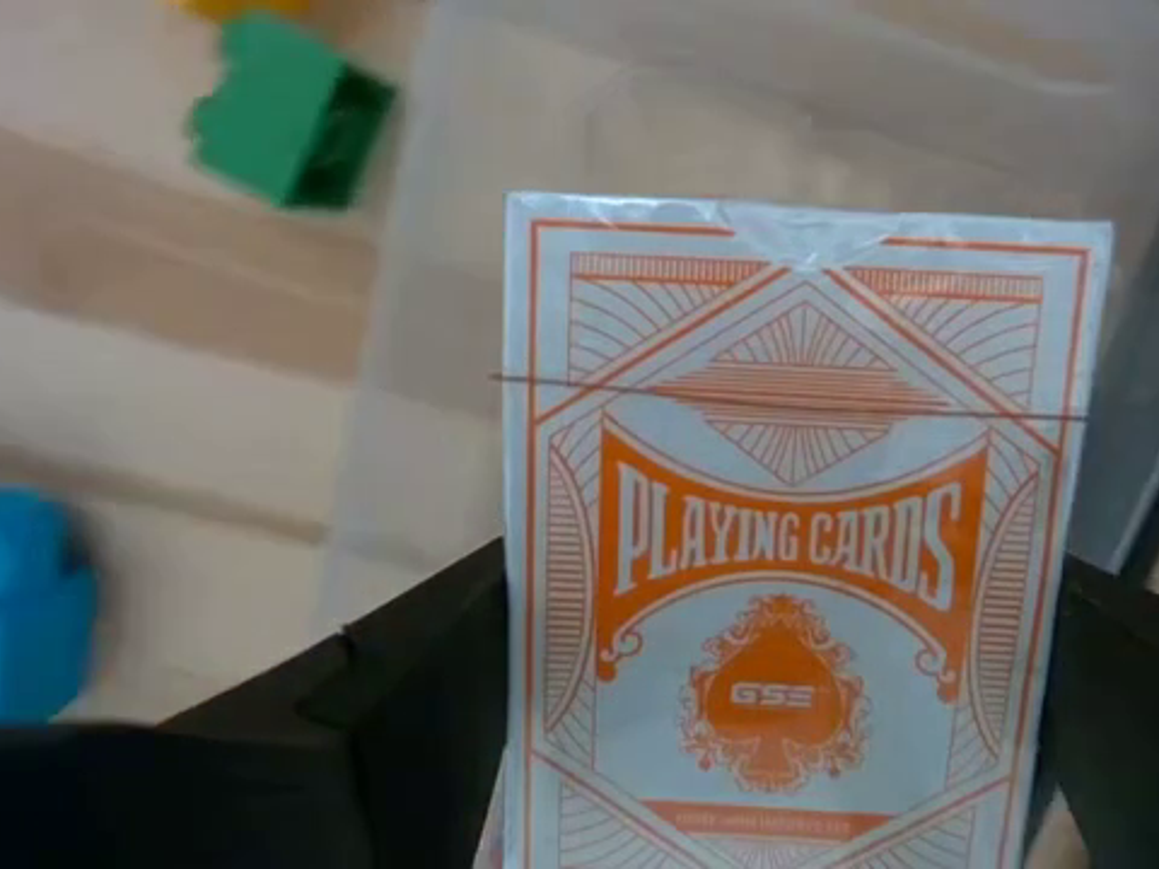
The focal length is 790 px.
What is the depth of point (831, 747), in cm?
9.3
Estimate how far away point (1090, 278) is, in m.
0.084
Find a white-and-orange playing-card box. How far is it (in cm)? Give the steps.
Position in the image: (800, 372)
Edge pixels: (507, 530), (1062, 540)
Apparent span = √((1062 − 507)² + (540 − 530)²) = 555 px
True span ≈ 6.3 cm
Depth = focal length × true span / apparent span = 790 × 6.3 / 555 = 9.0 cm
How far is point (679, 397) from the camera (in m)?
0.086
